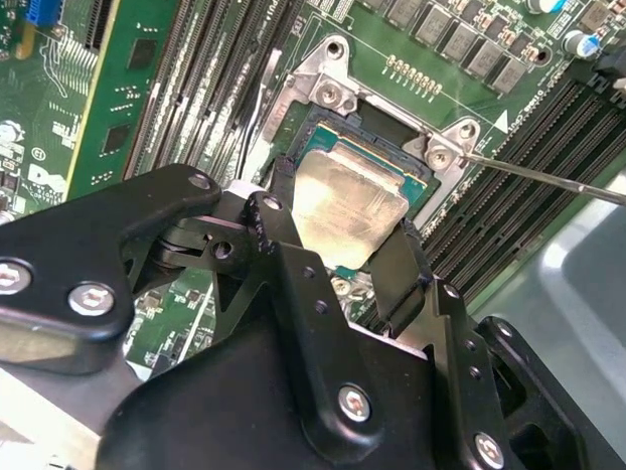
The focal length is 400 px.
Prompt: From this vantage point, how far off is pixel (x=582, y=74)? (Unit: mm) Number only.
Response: 126

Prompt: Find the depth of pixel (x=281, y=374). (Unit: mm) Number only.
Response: 68

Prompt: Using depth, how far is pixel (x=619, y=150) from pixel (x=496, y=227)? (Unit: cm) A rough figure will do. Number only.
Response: 5

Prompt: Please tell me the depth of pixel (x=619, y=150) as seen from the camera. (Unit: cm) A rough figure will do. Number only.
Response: 15

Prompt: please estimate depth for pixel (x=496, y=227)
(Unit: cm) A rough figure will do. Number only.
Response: 17

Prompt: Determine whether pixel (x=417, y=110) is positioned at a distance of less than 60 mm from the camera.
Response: no

